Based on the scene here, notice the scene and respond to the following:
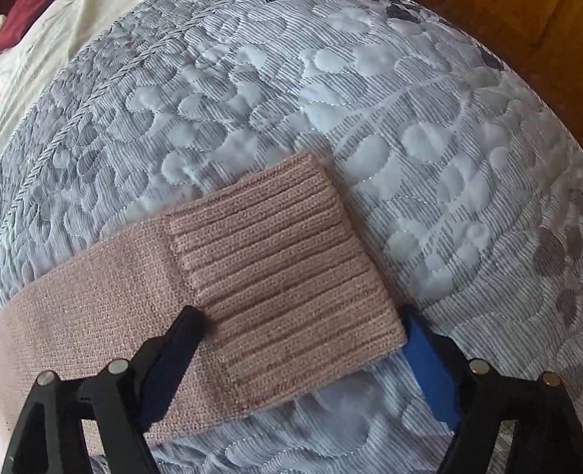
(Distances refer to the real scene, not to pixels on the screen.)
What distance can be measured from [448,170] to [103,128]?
0.194 meters

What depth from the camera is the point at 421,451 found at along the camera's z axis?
8.2 cm

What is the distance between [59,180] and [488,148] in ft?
0.809

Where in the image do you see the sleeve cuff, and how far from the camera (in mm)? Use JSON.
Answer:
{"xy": [289, 266], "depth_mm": 106}

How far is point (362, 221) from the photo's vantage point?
110 millimetres

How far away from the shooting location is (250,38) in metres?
0.143

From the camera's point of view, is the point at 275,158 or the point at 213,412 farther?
the point at 275,158

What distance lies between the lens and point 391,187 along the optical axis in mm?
111

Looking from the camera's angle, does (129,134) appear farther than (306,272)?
Yes

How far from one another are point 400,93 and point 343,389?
13.0 cm

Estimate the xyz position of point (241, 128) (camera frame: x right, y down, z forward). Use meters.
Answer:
(-0.024, -0.052, 0.128)

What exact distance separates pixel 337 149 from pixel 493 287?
0.291 ft

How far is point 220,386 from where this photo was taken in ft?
0.320

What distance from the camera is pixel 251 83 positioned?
13.5cm

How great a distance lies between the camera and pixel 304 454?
91mm

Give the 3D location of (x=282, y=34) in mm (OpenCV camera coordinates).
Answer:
(-6, -119, 136)

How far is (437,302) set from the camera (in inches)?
3.86
